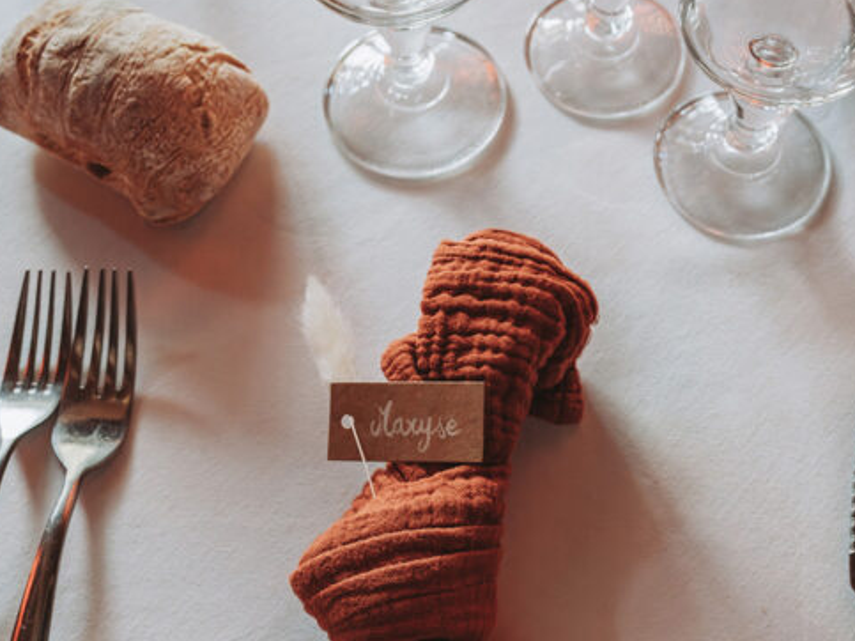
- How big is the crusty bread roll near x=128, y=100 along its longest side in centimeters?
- 8.7 cm
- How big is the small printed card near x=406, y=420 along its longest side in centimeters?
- 4.4 cm
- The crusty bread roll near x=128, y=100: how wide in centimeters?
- 5.5 cm
